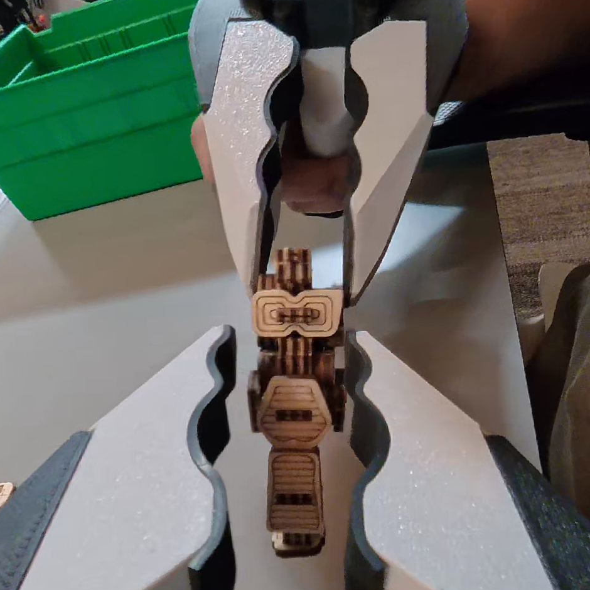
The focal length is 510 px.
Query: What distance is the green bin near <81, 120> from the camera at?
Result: Maybe 40.0 centimeters.
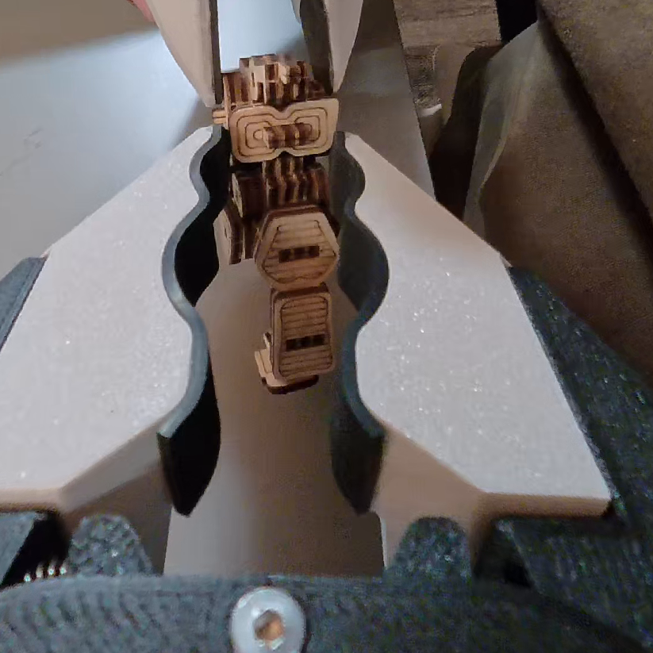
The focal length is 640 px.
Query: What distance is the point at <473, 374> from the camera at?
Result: Maybe 8.1 centimeters.
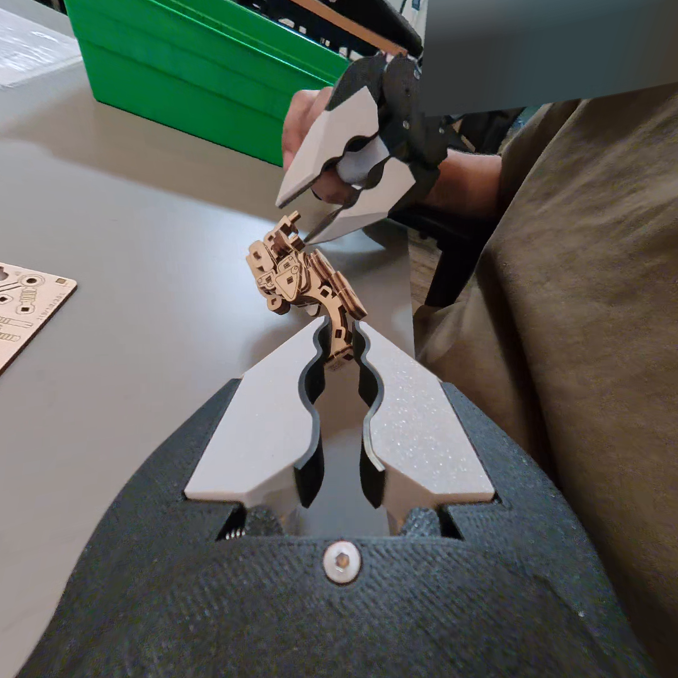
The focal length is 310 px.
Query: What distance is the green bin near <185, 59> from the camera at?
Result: Maybe 32.5 centimeters.
